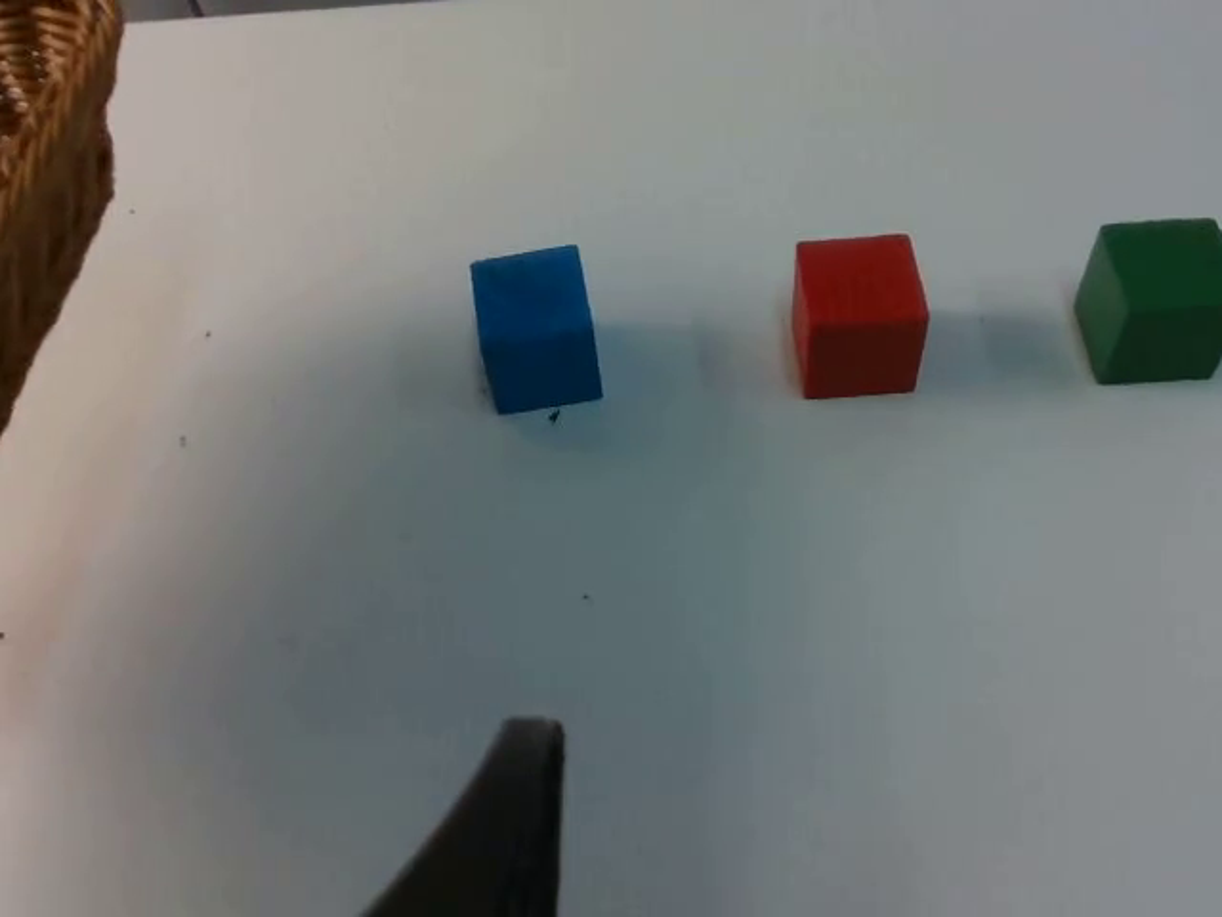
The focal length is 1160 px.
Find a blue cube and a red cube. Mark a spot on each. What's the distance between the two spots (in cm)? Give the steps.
Blue cube: at (537, 325), depth ≈ 48.7 cm
Red cube: at (858, 314), depth ≈ 47.4 cm
Offset across the image ≈ 13.1 cm
Depth offset = 48.7 − 47.4 = 1.3 cm
Distance = √(offset across the image² + depth offset²) = √(13.1² + 1.3²) = 13.2 cm
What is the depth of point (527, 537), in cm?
48.3
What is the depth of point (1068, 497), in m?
0.474
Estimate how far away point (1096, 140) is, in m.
0.589
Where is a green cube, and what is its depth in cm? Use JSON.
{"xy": [1150, 302], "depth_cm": 46.4}
